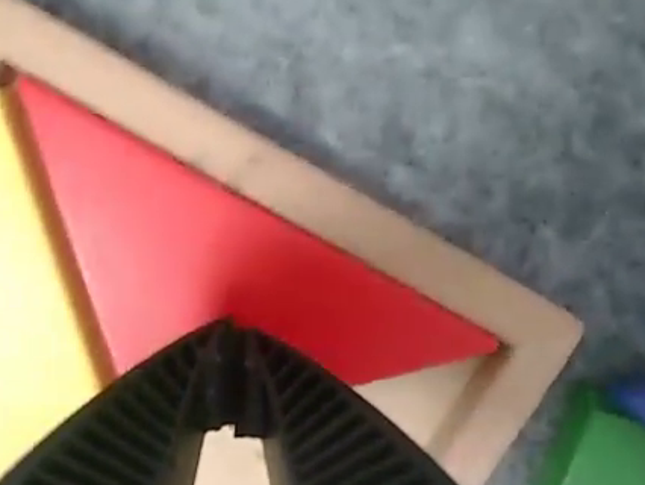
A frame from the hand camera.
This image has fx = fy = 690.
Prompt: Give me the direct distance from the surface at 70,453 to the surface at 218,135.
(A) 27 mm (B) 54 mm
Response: (B)

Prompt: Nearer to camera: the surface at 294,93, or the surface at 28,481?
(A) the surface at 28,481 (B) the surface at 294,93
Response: (A)

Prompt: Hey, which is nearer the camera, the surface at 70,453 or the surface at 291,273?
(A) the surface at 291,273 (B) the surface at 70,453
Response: (B)

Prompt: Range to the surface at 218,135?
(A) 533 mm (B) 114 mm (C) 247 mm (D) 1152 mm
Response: (B)

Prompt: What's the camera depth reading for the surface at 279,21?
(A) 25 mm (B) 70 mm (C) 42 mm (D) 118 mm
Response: (D)

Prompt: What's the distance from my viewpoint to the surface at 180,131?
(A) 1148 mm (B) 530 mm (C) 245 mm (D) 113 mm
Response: (D)

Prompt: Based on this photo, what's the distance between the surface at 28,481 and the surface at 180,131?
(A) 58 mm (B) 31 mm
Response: (A)

